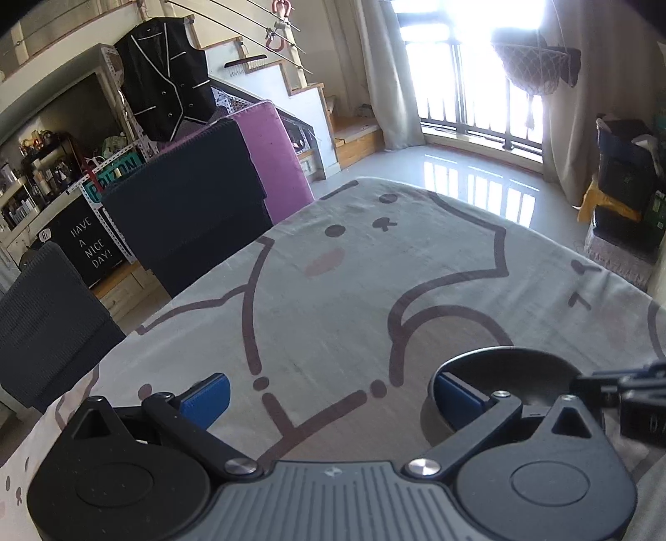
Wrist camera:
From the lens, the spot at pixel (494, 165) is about 73.1 inches away.
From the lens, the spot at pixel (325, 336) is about 10.4 inches away.
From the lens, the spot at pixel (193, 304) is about 13.2 inches away.
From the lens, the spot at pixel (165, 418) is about 3.0 inches away.
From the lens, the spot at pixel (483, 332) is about 9.0 inches away.
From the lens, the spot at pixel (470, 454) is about 2.5 inches away.
